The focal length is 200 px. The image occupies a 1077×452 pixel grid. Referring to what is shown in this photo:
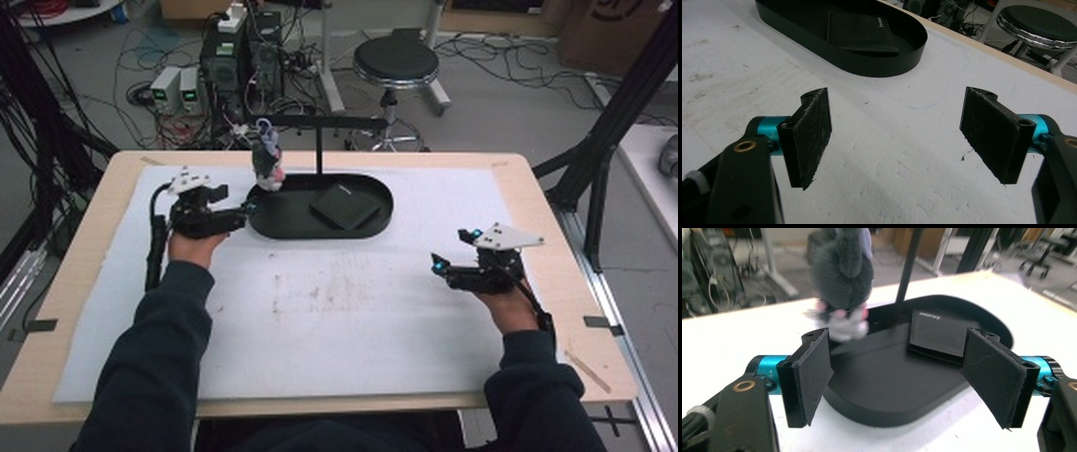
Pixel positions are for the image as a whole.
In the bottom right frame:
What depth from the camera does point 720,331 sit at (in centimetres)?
25.4

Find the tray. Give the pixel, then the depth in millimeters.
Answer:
(887, 385), 231 millimeters

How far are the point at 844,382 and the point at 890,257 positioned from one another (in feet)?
8.013

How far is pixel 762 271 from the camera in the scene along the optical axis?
5.286 feet

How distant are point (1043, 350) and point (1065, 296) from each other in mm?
2766

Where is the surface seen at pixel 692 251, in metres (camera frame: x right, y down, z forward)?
(-0.981, -0.463, 1.057)

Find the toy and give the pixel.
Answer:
(842,279)

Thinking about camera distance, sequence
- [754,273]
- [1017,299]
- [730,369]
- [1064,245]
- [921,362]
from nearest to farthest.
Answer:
1. [730,369]
2. [921,362]
3. [1017,299]
4. [754,273]
5. [1064,245]

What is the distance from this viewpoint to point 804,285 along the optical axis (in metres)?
1.598

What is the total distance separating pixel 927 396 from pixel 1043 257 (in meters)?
3.604

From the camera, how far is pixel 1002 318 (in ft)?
1.298

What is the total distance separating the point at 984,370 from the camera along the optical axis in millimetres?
90

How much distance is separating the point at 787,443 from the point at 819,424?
0.030m

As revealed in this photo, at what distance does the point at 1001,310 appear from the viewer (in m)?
0.418

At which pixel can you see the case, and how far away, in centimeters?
(938, 333), 29.5 centimeters

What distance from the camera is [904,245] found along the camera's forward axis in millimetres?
2541

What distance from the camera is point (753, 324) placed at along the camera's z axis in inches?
10.78

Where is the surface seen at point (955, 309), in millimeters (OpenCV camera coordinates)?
(138, -56, 369)

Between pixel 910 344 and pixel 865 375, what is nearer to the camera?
pixel 865 375

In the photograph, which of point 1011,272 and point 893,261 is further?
point 1011,272
